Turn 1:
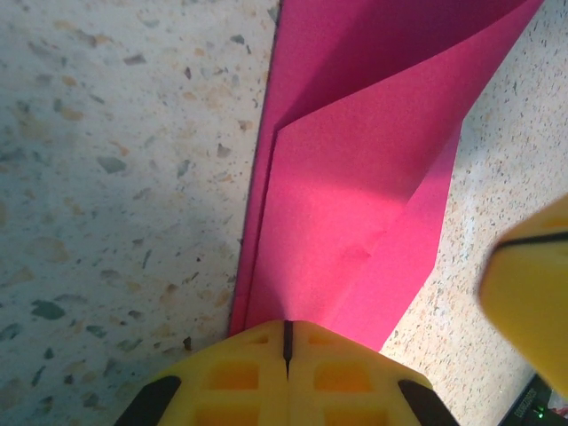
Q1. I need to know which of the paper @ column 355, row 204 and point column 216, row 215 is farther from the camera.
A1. the paper @ column 355, row 204

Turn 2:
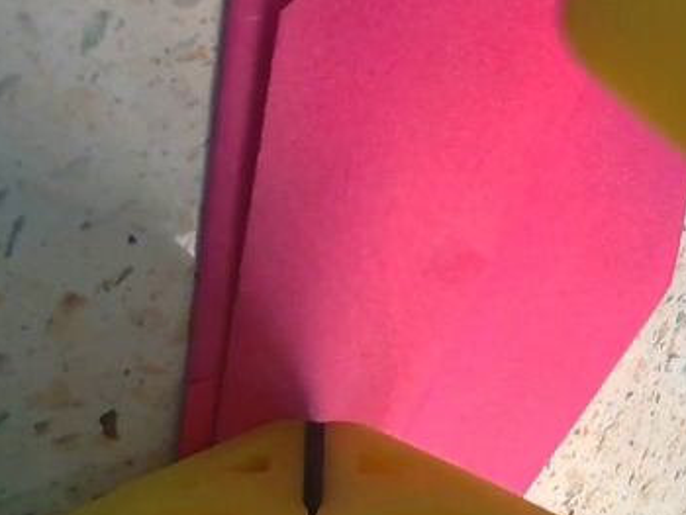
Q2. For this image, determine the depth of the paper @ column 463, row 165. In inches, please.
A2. 3.8 inches

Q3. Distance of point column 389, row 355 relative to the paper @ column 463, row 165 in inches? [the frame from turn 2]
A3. 1.0 inches

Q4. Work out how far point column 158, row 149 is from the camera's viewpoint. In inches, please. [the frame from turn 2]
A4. 2.7 inches

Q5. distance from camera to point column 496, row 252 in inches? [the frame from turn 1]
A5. 2.6 inches

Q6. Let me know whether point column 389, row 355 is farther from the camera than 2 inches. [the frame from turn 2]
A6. yes

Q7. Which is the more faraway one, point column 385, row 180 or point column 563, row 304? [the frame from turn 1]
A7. point column 385, row 180

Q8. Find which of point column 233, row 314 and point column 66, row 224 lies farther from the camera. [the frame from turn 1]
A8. point column 233, row 314

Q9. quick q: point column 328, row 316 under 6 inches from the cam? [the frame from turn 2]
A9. yes

